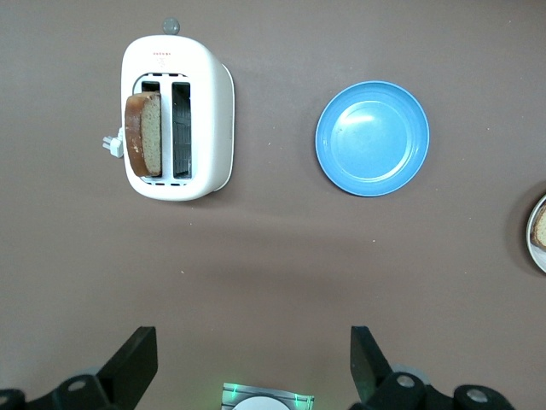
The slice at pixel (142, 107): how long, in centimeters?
The span of the slice at pixel (142, 107) along its longest direction is 10.2 cm.
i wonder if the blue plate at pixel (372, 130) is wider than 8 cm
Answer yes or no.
yes
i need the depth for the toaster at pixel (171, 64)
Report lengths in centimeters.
The toaster at pixel (171, 64) is at a depth of 43.2 cm.
